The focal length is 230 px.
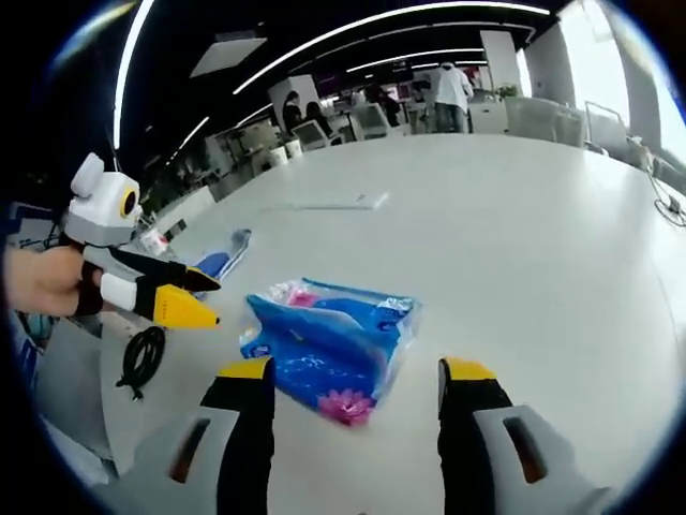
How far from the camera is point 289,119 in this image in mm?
2622

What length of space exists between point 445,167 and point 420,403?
42.9 cm

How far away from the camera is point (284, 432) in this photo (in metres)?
0.122

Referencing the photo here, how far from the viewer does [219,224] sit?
529 mm

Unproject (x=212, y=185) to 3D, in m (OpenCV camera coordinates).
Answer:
(-3.035, -1.652, 3.981)

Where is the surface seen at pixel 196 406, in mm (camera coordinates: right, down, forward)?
(-150, 138, 144)

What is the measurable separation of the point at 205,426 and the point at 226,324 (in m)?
0.204

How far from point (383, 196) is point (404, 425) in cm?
32.5

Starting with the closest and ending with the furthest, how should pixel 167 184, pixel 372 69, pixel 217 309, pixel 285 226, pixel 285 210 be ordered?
pixel 217 309, pixel 285 226, pixel 285 210, pixel 372 69, pixel 167 184

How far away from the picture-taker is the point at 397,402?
0.126 m

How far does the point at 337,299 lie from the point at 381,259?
0.071 m

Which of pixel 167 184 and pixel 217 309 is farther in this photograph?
pixel 167 184

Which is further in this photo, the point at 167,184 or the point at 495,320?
the point at 167,184

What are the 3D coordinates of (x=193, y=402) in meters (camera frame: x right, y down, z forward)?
(-0.157, 0.138, 0.146)

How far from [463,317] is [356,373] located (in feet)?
0.307

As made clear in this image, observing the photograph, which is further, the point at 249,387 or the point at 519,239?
the point at 519,239

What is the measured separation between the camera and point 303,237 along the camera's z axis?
32.6 centimetres

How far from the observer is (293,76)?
3.603m

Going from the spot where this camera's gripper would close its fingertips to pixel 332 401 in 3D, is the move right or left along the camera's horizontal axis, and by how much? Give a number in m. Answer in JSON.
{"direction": "left", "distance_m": 0.025}

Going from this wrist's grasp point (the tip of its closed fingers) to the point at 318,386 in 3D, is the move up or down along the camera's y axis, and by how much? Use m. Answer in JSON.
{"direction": "down", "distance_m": 0.030}

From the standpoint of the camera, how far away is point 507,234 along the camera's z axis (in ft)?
0.706

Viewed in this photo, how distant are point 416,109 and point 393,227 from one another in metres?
3.021

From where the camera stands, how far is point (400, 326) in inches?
6.22

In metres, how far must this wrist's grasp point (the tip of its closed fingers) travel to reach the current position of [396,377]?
0.033

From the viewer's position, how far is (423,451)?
9.5 cm

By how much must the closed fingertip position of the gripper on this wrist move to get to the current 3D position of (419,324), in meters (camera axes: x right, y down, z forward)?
(0.041, -0.006, 0.041)

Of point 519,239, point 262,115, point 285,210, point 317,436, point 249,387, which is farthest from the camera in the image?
point 262,115
